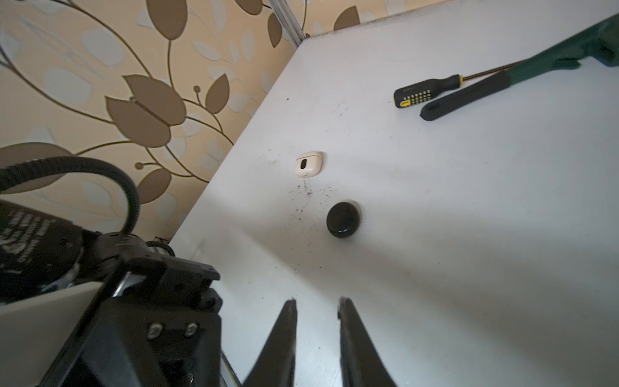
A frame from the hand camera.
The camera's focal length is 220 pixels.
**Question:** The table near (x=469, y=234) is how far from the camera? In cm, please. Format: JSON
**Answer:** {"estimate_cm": 23.5}

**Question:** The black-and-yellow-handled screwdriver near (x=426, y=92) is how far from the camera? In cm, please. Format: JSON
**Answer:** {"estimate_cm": 32.7}

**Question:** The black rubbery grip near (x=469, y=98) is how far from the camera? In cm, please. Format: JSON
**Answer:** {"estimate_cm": 29.7}

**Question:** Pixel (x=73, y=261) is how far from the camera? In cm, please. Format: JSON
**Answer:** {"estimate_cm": 15.8}

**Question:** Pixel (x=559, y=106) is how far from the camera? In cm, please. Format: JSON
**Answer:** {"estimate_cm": 24.6}

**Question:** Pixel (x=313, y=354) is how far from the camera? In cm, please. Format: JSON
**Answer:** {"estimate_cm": 26.0}

